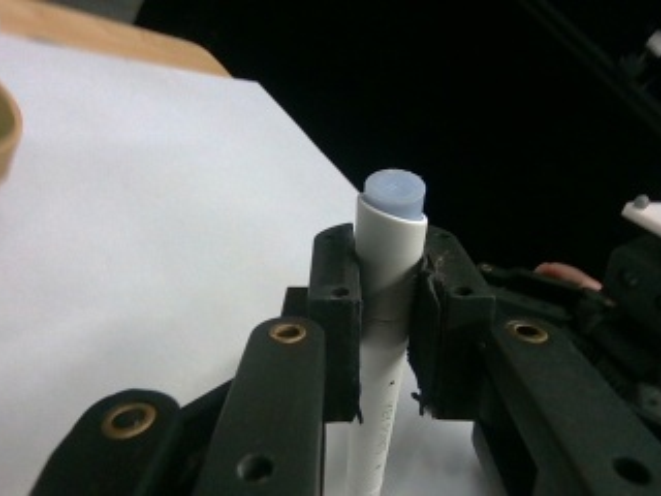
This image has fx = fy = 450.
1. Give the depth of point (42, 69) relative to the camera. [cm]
32.2 centimeters
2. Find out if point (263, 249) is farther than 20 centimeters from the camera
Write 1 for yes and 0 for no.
1
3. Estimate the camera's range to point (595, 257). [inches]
39.0 inches
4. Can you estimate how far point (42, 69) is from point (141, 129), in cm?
7.4 centimeters
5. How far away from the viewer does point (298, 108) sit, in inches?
49.8 inches
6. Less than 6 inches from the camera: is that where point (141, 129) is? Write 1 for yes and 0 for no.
0
